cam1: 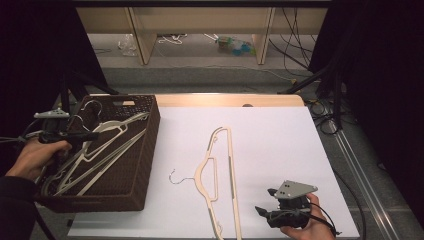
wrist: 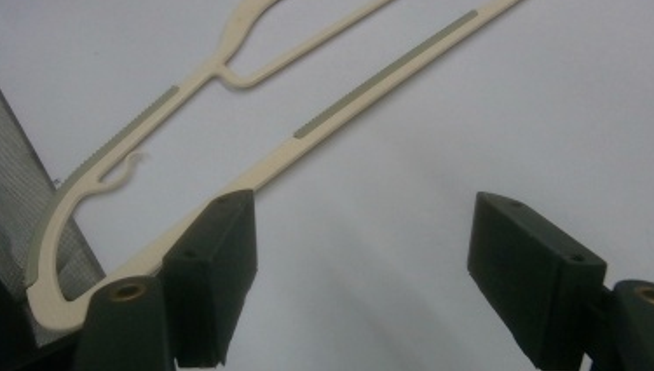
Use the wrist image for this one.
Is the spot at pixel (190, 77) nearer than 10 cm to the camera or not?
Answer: no
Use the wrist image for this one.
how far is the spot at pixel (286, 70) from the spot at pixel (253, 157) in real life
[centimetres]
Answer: about 6.3 cm
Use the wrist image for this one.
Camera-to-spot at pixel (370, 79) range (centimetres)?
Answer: about 21.9 cm
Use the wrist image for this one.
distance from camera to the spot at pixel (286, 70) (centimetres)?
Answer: about 22.6 cm
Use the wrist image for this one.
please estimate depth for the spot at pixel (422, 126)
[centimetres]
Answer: about 20.6 cm
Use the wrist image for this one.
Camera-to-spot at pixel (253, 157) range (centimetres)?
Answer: about 19.7 cm
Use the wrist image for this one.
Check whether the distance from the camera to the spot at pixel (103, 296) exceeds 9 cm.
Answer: no
